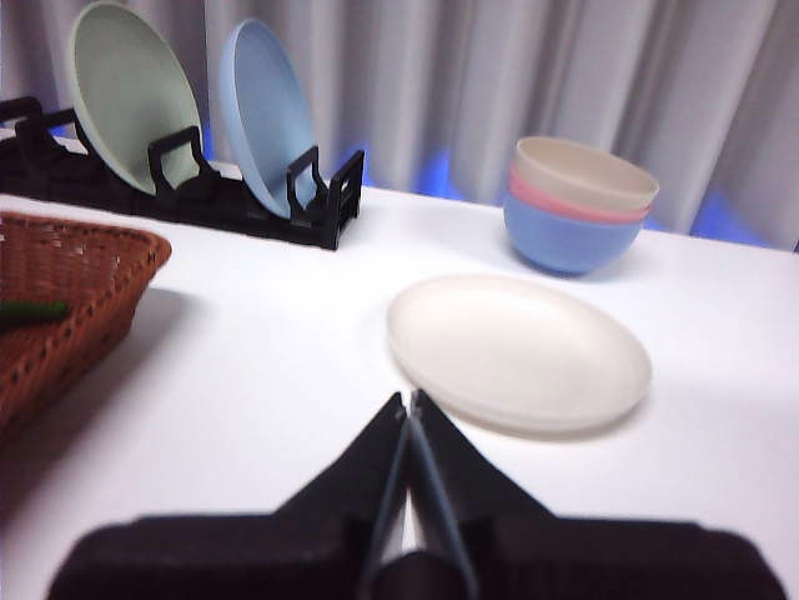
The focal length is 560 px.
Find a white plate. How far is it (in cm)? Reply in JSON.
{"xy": [512, 353], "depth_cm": 44.6}
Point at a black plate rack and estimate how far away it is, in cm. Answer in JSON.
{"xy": [40, 169], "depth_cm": 59.2}
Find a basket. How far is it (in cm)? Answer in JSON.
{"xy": [95, 268], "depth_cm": 40.6}
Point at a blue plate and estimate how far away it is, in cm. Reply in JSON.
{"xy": [265, 106], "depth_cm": 60.2}
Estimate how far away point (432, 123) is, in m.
0.745
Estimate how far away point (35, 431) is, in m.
0.314
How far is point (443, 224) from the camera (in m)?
0.690
